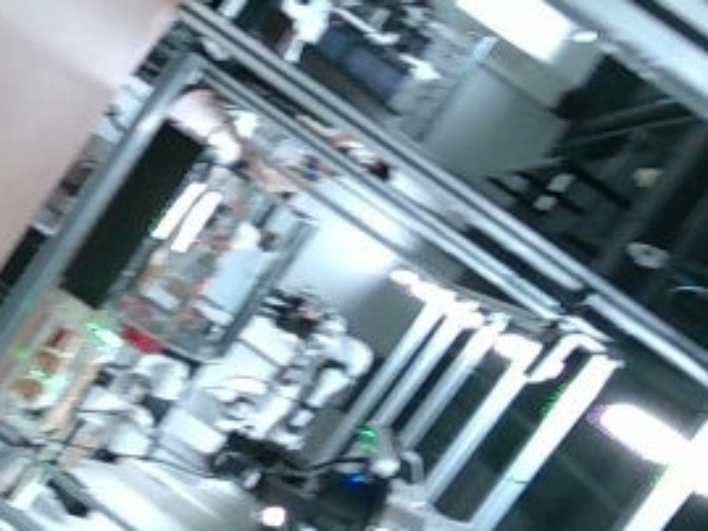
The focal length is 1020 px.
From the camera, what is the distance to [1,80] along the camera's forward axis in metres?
1.17

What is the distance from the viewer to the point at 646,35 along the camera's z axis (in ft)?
1.95

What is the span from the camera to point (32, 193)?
1675 mm

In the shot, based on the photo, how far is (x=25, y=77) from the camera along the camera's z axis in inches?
49.15

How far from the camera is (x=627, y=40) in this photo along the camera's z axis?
1.961 feet

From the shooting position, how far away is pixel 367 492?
1123mm

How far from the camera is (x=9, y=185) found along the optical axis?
1.50 metres

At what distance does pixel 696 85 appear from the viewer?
1.973 feet

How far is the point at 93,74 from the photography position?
5.066 feet
